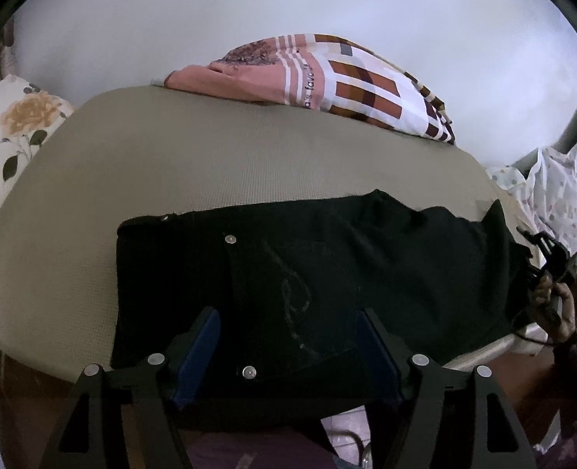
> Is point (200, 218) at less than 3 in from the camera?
No
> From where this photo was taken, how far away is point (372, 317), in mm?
~99 mm
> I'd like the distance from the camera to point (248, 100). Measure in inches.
~17 in
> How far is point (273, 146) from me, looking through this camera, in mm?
~357 mm
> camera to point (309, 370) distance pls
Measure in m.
~0.17 m
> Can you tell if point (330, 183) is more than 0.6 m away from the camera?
No
